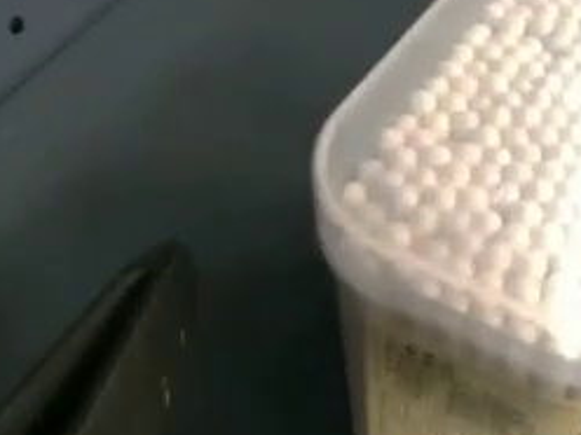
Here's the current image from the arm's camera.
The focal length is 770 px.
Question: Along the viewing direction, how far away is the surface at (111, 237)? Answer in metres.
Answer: 0.214 m

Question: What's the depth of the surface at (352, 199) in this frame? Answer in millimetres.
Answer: 103 mm

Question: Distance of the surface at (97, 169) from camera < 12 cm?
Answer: no

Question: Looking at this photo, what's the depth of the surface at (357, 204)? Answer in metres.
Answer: 0.102 m

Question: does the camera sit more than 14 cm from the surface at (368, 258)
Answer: no

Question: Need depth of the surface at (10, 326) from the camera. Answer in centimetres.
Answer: 20.2 cm

